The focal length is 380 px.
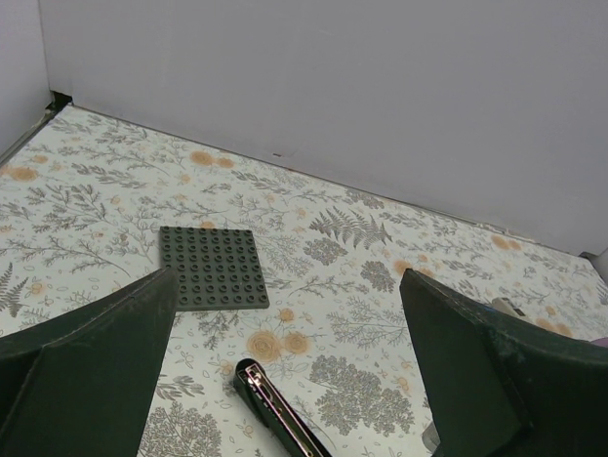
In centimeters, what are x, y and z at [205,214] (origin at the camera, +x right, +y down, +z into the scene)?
(-14.5, -2.1, 55.9)

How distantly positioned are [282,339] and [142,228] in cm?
23.5

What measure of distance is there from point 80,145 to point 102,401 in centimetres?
58.6

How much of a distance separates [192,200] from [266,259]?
0.15 m

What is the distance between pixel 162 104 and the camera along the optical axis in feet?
2.16

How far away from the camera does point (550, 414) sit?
0.07m

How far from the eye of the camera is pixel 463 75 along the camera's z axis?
0.63m

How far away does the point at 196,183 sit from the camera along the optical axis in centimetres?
60.1

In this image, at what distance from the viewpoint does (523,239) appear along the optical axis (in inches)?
32.98

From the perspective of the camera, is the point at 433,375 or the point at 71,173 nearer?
the point at 433,375

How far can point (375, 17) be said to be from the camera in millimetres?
573

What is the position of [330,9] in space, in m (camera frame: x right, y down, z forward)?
(0.039, -0.324, 0.568)

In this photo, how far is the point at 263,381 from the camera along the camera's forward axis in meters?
0.38

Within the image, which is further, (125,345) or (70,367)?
(125,345)

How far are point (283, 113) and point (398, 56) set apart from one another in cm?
20.9

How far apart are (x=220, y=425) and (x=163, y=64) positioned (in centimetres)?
54.2

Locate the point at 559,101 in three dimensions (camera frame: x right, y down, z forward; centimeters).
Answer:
(43.5, -21.7, 65.9)

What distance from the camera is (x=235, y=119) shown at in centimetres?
67.8

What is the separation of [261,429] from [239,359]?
0.07 meters

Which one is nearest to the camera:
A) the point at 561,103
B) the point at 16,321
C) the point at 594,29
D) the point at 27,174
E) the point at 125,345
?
the point at 125,345

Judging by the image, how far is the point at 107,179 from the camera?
0.54 meters

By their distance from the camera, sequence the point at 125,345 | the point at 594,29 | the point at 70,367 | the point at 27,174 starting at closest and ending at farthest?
the point at 70,367, the point at 125,345, the point at 27,174, the point at 594,29

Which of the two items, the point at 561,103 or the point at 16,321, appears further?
the point at 561,103
